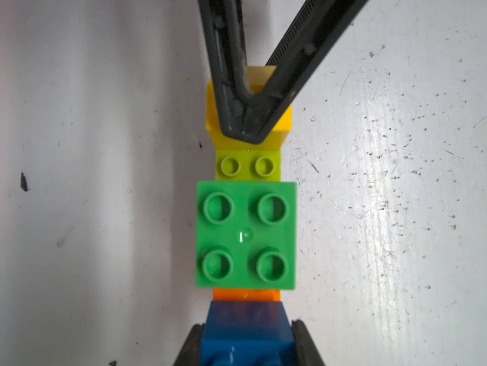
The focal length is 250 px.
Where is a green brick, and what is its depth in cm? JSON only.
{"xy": [244, 165], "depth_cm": 10.0}
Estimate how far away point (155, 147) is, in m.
0.179
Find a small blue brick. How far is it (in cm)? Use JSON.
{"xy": [248, 351], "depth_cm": 7.1}
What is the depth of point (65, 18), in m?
0.186
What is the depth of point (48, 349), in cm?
17.5
